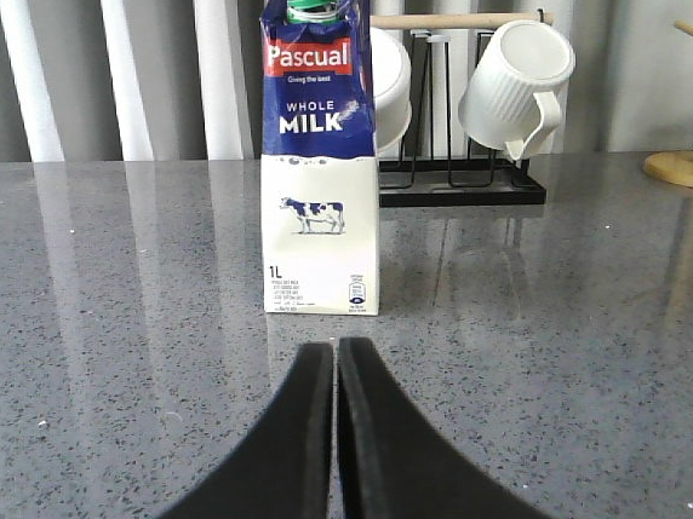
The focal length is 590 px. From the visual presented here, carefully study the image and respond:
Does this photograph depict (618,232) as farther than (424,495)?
Yes

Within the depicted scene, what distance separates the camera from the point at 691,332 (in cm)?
37.1

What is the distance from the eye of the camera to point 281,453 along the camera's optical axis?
0.251 feet

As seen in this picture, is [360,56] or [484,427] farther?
[360,56]

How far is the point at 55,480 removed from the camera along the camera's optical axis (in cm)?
27.1

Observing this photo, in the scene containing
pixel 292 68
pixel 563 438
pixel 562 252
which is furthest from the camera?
pixel 562 252

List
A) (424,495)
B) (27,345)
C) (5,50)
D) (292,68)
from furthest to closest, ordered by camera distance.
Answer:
(5,50)
(27,345)
(292,68)
(424,495)

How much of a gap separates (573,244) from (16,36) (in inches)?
25.99

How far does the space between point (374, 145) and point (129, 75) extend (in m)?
0.490

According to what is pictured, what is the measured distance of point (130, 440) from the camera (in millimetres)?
293

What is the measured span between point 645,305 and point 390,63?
279mm

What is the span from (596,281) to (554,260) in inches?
1.63

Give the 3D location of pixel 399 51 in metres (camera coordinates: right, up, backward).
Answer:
(0.046, 0.182, -0.512)

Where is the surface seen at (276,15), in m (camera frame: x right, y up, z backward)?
(-0.038, 0.135, -0.322)

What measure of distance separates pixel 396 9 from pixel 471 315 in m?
0.444

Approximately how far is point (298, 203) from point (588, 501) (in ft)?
0.692

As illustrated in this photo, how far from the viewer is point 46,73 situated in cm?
71.3

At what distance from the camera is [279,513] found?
0.065 m

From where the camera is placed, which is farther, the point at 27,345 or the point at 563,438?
the point at 27,345

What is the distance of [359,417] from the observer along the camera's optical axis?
8.6 centimetres

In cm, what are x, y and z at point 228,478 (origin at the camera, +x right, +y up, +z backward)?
(-1.4, -2.5, -7.1)

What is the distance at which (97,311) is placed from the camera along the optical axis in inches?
16.14

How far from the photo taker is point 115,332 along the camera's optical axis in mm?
385
